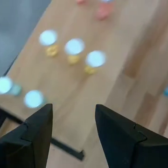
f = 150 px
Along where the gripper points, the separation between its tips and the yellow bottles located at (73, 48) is 0.149 metres.
